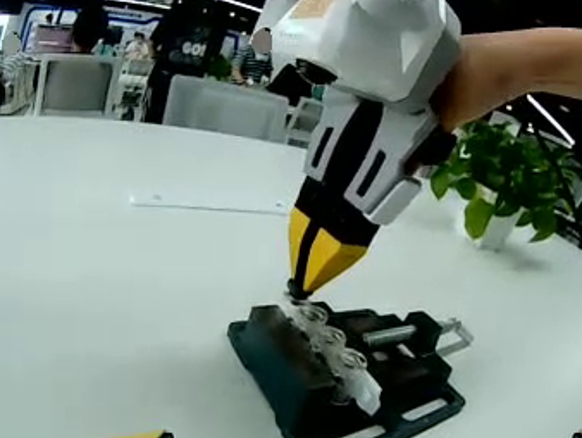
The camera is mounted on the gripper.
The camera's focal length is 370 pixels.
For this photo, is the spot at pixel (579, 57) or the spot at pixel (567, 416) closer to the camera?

the spot at pixel (579, 57)

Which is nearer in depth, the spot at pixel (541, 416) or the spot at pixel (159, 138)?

the spot at pixel (541, 416)

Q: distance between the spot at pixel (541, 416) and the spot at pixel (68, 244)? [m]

~0.510 m

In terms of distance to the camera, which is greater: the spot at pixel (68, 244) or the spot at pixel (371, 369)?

the spot at pixel (68, 244)

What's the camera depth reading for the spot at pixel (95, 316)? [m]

~0.252 m

